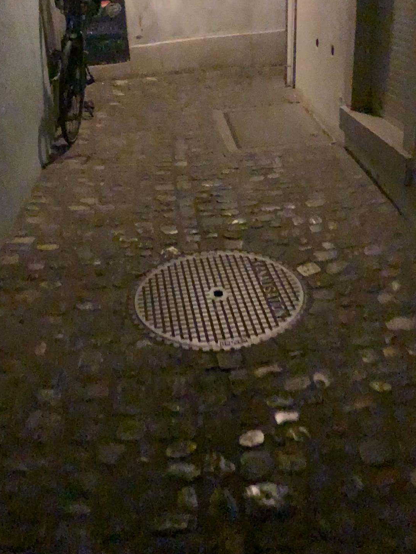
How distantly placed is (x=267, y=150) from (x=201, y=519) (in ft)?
8.92

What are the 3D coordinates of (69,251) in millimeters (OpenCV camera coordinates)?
(-626, -116, 2756)

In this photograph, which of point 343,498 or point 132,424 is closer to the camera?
point 343,498

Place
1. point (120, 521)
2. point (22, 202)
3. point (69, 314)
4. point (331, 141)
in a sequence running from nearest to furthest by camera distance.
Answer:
point (120, 521), point (69, 314), point (22, 202), point (331, 141)

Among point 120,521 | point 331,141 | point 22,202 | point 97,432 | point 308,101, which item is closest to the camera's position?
point 120,521

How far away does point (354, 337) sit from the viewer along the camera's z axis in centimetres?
215

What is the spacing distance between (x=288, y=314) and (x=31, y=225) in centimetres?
139

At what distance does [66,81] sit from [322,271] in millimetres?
2543

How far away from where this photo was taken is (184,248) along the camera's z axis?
2.79 meters

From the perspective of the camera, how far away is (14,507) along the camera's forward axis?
62.2 inches

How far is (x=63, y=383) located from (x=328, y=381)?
851 mm

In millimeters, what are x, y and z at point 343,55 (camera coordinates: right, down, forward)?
(850, -1395, 3768)

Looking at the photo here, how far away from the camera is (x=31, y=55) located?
3423 millimetres

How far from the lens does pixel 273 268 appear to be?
2606mm

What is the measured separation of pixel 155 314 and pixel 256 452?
792mm

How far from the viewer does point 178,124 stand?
14.5ft

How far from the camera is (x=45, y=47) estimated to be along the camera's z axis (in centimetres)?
390

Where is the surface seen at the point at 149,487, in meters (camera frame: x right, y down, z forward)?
(-0.15, 0.55, 1.63)

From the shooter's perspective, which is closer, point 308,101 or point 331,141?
point 331,141

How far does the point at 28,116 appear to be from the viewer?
3.31 metres

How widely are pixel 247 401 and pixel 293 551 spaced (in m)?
0.52

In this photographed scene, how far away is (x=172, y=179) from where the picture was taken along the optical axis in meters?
3.51
